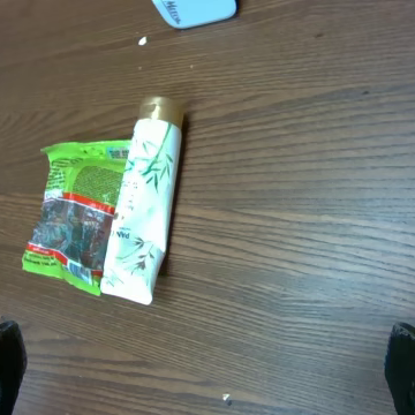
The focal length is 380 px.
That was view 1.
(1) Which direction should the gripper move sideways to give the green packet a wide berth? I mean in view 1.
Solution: Right.
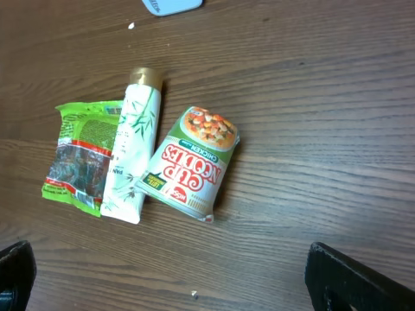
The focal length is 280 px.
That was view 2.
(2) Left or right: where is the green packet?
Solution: Left.
